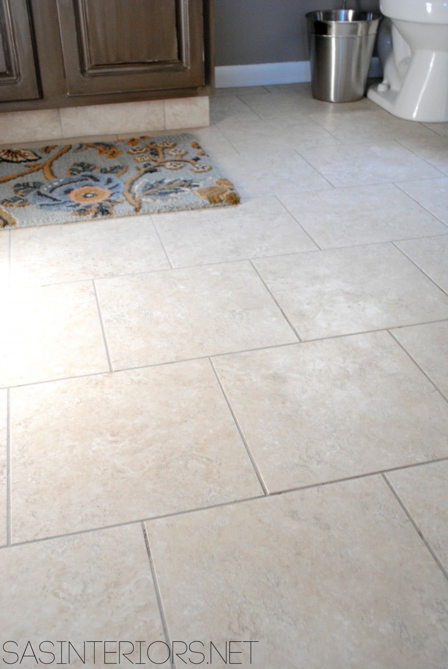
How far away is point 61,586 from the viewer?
920 mm

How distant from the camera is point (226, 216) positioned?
6.61 ft

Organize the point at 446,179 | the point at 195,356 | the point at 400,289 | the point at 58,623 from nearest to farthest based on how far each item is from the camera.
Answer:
the point at 58,623 < the point at 195,356 < the point at 400,289 < the point at 446,179

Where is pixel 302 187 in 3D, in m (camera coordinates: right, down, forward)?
(0.28, -0.52, 2.21)

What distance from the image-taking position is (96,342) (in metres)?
1.43

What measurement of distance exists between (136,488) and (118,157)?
5.60ft

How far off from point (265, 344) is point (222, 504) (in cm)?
47

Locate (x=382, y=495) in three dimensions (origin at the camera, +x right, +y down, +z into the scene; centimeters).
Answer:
(27, 27, 106)

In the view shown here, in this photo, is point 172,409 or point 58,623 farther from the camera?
point 172,409

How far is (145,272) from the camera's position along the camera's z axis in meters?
1.70

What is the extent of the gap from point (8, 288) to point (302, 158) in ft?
4.33

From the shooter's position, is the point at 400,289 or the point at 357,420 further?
the point at 400,289

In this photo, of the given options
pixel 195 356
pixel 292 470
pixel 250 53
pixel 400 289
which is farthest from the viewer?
pixel 250 53

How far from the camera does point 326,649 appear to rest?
33.1 inches

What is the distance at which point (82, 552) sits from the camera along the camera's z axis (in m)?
0.97

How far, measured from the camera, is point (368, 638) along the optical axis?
86cm

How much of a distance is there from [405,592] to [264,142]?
2056 mm

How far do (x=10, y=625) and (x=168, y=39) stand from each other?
224 cm

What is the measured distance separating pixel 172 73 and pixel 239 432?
1.84 meters

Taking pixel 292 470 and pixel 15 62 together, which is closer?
pixel 292 470

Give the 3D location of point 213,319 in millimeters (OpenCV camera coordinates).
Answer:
(-25, -35, 1508)

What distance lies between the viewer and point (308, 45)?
10.7 feet

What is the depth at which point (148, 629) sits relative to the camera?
2.85 ft
